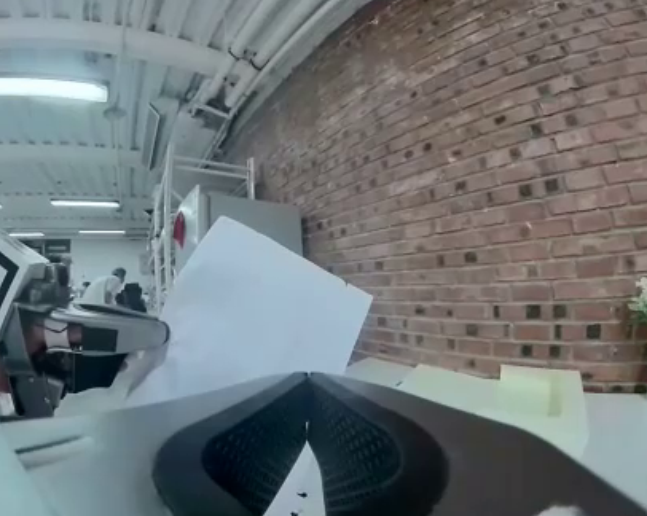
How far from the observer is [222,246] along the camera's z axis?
0.216m

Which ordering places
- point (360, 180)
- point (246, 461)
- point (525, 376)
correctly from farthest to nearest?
point (360, 180) → point (525, 376) → point (246, 461)

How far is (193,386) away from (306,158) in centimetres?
134.5

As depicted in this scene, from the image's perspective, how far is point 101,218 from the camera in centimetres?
371.7

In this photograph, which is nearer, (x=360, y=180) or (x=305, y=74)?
(x=360, y=180)

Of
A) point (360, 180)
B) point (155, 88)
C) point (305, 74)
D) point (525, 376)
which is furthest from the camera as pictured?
point (155, 88)

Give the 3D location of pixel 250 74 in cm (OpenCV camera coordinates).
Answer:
(-48.1, -125.4, 136.7)

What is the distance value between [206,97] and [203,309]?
6.888 ft

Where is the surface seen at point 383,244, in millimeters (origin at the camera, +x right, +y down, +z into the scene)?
(246, -56, 977)

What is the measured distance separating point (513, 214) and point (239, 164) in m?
2.091

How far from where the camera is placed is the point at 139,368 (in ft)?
0.618

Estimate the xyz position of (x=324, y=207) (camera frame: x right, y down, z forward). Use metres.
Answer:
(0.005, -0.261, 1.234)

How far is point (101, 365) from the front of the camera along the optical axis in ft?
0.561

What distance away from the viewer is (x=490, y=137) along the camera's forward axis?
652 millimetres

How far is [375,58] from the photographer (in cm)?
95.3

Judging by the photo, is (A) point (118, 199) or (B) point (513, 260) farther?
(A) point (118, 199)

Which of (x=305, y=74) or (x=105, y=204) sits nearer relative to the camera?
(x=305, y=74)

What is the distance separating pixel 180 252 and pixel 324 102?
1.112 metres

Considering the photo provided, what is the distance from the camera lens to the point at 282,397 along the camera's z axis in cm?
8.3

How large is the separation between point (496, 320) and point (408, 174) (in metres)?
0.604

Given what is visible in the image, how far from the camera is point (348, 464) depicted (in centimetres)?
7.2

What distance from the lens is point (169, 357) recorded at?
0.635 ft

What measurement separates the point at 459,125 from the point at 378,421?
95.0 centimetres
